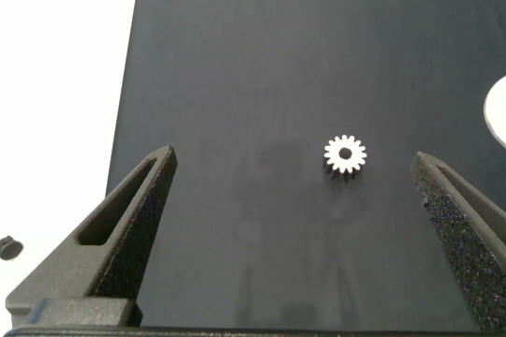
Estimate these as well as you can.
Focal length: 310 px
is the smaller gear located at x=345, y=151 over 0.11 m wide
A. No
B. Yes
A
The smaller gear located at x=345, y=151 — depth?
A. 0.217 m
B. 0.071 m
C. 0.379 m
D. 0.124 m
C
